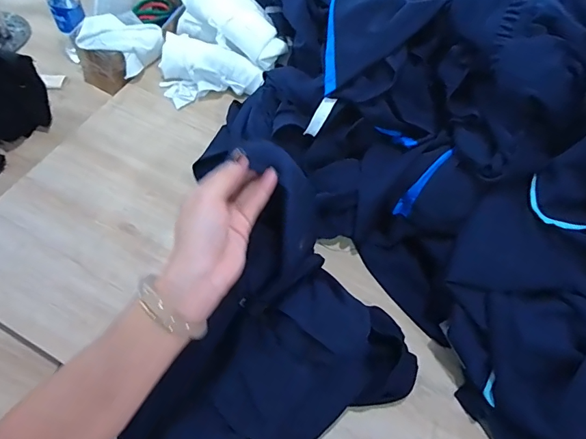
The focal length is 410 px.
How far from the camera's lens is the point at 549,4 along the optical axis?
0.41m

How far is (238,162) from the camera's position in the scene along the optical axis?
37.3 cm

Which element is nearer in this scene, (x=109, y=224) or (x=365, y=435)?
(x=365, y=435)

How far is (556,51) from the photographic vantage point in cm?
41.1

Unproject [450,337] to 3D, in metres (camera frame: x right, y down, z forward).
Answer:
(0.184, 0.139, 0.510)

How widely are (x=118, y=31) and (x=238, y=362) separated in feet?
2.11

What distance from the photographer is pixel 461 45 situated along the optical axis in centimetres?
49.8

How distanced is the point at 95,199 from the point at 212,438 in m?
0.39

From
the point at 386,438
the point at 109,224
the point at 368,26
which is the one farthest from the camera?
the point at 109,224

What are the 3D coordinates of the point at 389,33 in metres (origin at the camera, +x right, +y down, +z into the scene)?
(0.123, -0.242, 0.537)

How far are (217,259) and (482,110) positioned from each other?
13.70 inches

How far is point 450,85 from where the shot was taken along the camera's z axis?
0.51 meters

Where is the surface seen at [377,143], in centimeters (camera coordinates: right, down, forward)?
(11.7, -10.8, 59.3)

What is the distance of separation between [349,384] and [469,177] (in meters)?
0.28

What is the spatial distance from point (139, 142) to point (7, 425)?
482 mm

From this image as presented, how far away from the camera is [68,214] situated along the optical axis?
607mm

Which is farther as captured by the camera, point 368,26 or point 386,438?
point 368,26

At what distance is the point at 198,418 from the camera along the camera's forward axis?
1.537ft

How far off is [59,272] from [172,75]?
0.41 metres

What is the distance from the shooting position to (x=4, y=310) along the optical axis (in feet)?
1.72

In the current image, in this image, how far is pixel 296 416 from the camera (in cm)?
45.4

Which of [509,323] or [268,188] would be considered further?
[509,323]

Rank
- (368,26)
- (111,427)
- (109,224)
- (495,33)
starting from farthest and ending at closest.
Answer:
(109,224)
(368,26)
(495,33)
(111,427)
